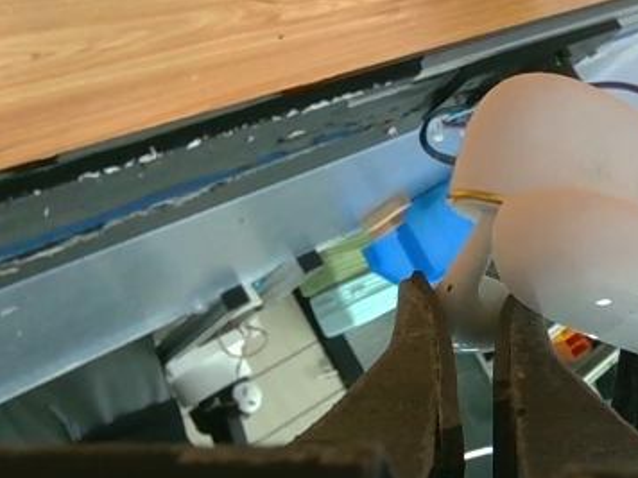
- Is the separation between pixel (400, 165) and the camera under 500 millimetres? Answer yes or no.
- no
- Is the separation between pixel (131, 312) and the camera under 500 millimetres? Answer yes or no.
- no
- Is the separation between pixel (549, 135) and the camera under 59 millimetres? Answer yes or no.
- no
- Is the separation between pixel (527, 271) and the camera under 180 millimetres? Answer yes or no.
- yes
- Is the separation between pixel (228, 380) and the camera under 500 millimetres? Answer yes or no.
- no
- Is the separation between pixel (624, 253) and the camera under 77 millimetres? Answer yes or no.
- no
